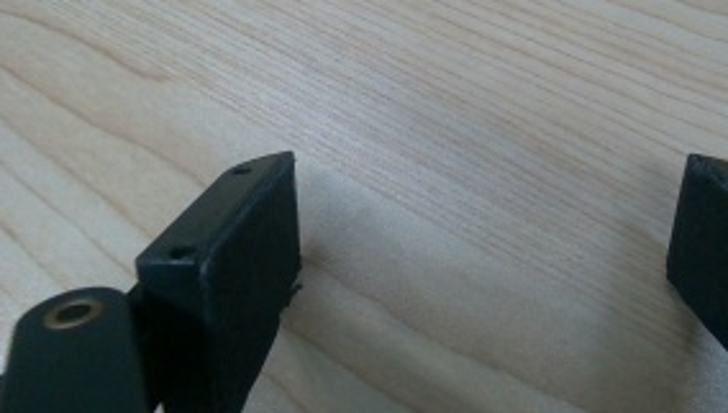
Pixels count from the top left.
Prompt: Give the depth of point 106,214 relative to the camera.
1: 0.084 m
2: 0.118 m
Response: 2

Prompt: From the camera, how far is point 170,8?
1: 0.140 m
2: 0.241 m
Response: 1

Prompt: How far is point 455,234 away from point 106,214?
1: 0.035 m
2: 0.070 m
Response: 2

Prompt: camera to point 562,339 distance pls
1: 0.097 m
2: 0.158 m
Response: 1

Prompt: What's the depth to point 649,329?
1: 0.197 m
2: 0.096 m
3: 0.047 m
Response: 2

